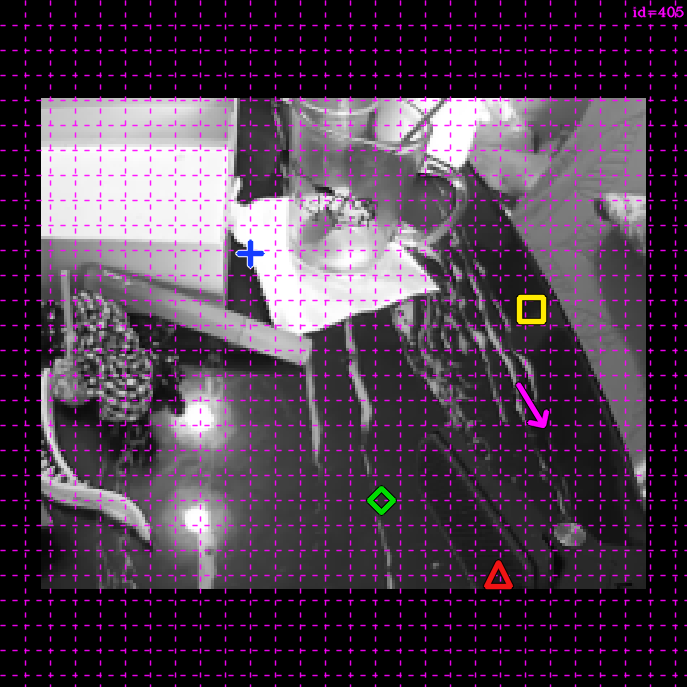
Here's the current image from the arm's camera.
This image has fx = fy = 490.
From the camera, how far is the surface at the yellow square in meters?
0.347 m
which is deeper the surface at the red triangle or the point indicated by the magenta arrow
the point indicated by the magenta arrow
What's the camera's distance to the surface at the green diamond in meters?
0.234 m
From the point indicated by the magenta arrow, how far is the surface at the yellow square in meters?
0.099 m
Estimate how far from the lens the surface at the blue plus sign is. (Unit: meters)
0.291 m
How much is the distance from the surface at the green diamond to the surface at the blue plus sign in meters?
0.164 m
